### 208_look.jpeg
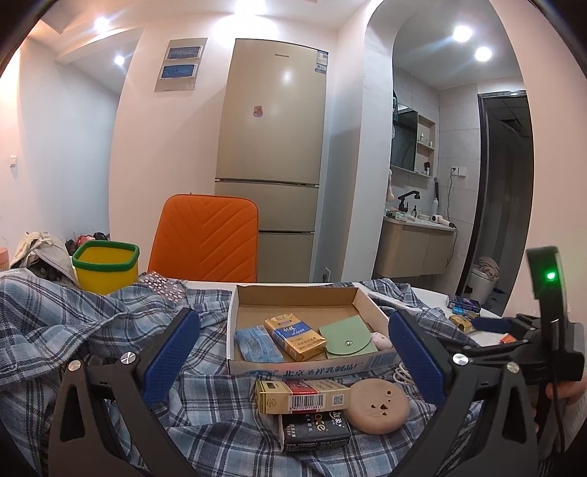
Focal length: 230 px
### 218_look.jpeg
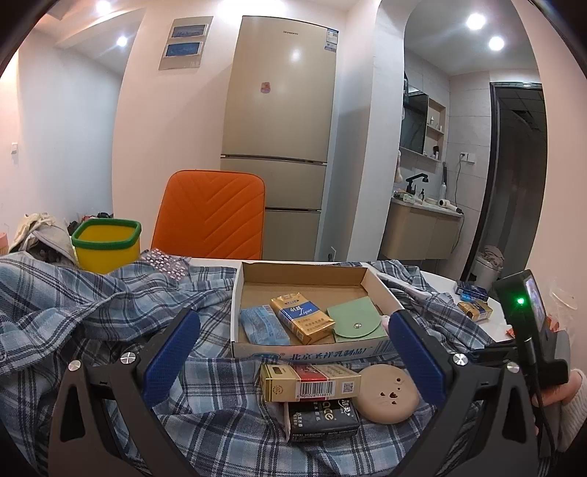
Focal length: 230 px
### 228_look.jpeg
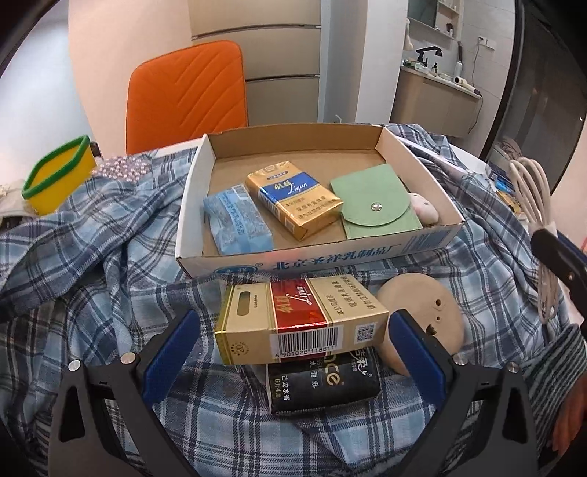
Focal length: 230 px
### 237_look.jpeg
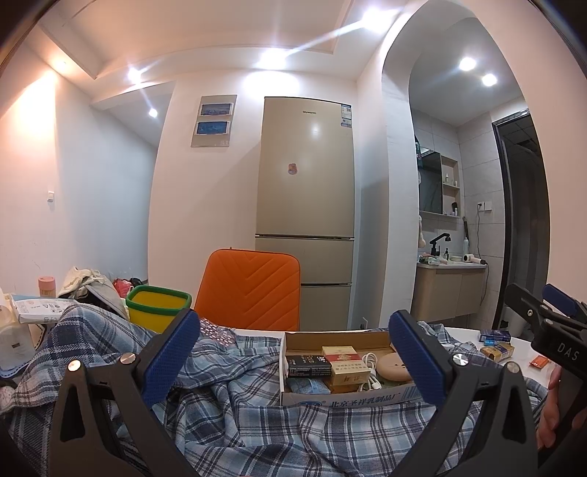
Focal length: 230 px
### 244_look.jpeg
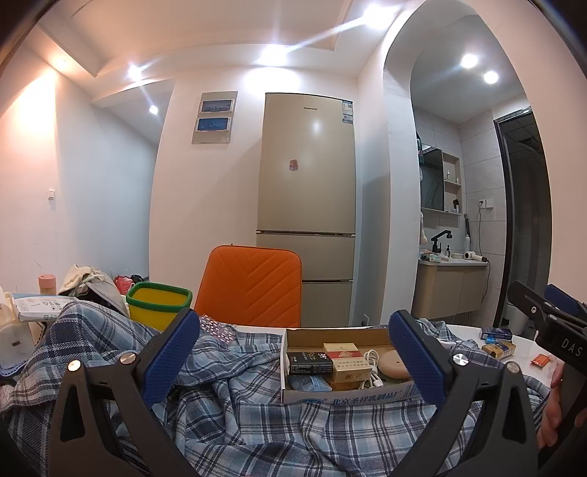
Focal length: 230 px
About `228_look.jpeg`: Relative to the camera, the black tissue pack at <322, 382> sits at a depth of 107 mm.
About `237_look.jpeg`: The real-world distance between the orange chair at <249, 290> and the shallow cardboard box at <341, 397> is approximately 527 mm.
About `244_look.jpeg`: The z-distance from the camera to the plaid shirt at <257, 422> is 207 mm.
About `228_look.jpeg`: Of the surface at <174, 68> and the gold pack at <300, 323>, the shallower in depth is the gold pack at <300, 323>.
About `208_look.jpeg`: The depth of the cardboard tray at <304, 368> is 233 mm.
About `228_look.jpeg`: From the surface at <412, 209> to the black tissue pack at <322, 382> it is 165 mm.
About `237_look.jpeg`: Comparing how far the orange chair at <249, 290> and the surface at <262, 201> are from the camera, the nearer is the orange chair at <249, 290>.
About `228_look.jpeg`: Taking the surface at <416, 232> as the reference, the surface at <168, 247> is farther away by 38 mm.
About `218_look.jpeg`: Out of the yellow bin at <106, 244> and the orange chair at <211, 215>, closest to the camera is the yellow bin.
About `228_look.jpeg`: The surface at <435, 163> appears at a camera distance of 250 mm.
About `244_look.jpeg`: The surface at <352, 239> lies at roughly 1171 mm from the camera.
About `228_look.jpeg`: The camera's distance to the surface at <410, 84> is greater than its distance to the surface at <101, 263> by 759 mm.
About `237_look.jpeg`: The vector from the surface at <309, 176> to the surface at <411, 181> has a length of 703 mm.
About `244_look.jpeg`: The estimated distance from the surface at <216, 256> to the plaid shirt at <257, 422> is 627 mm.
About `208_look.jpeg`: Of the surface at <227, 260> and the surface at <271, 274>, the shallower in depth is the surface at <227, 260>.
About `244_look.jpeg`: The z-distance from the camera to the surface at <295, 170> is 1125 mm.
